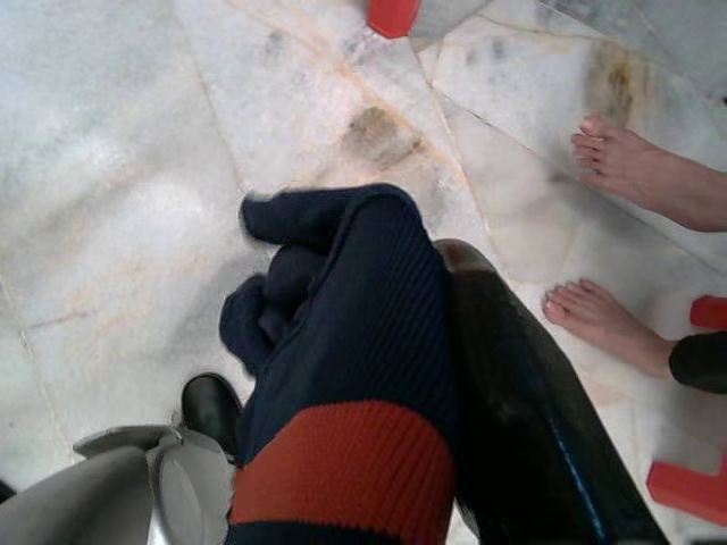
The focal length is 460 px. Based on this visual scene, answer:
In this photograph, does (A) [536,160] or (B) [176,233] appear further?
(A) [536,160]

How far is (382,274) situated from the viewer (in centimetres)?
6.7

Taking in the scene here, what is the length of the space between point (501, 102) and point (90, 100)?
0.618 m

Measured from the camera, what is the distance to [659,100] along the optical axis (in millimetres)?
820

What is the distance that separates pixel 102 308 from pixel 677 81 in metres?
1.023

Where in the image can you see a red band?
[350, 468]

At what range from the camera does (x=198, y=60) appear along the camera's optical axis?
0.659 meters

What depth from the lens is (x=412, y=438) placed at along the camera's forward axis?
0.225 ft

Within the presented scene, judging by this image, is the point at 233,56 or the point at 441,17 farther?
the point at 441,17

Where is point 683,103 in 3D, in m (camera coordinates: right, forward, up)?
(0.578, 0.831, 0.297)

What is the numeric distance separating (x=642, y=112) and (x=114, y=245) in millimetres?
889

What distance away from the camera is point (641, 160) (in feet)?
1.997

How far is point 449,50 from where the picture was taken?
29.21 inches

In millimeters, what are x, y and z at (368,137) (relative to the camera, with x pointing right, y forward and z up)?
(4, 701, 197)

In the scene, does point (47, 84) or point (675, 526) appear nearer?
point (47, 84)

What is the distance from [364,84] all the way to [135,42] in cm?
33.2

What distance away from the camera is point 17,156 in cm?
59.6

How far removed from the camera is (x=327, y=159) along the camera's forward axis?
0.684 meters
